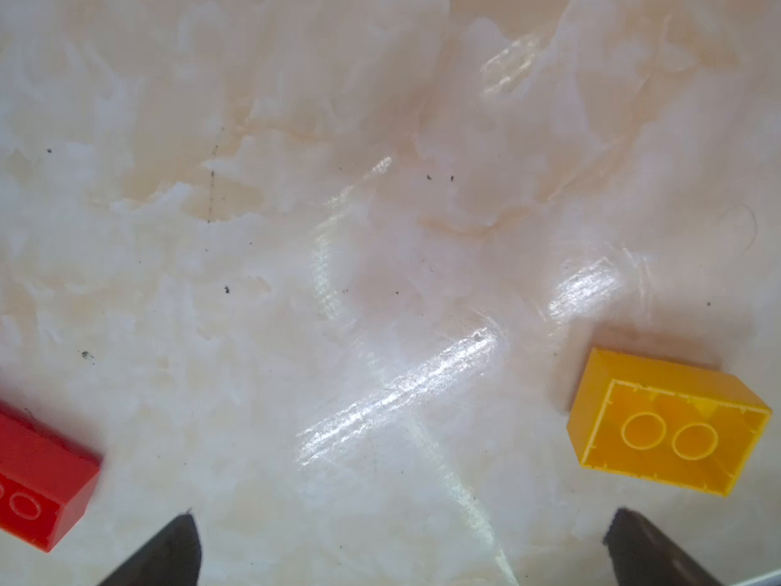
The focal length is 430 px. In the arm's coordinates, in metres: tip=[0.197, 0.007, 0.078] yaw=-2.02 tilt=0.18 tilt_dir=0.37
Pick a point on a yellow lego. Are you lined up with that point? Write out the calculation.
Yellow lego: at (662, 420)
Going straight down, the gripper lands at: (424, 372)
Error right in the image ≈ 0.076 m
Error up in the image ≈ 0.000 m
Image right, in the arm's axes = (cos(yaw), sin(yaw)) = (cos(-2.02), sin(-2.02)) = (-0.434, -0.901)
Image up, in the arm's axes = (-sin(yaw), cos(yaw)) = (0.901, -0.434)
Move = error right · image right + error up · image up = 0.076 · (-0.434, -0.901) + 0.000 · (0.901, -0.434) = (-0.033, -0.068) m
Goal = tip + move = (0.197, 0.007) + (-0.033, -0.068) = (0.164, -0.061) m
Length of the move = √((-0.033)² + (-0.068)²) = 0.076 m
Lined up (within 0.02 m)? 0.076 ≥ 0.02, so no
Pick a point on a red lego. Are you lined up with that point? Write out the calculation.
Red lego: at (7, 471)
Going straight down, the gripper lands at: (424, 372)
Error right in the image ≈ -0.162 m
Error up in the image ≈ -0.038 m
Image right, in the arm's axes = (cos(yaw), sin(yaw)) = (cos(-2.02), sin(-2.02)) = (-0.434, -0.901)
Image up, in the arm's axes = (-sin(yaw), cos(yaw)) = (0.901, -0.434)
Move = error right · image right + error up · image up = -0.162 · (-0.434, -0.901) + (-0.038) · (0.901, -0.434) = (0.036, 0.162) m
Goal = tip + move = (0.197, 0.007) + (0.036, 0.162) = (0.233, 0.169) m
Length of the move = √(0.036² + 0.162²) = 0.166 m
Lined up (within 0.02 m)? 0.166 ≥ 0.02, so no
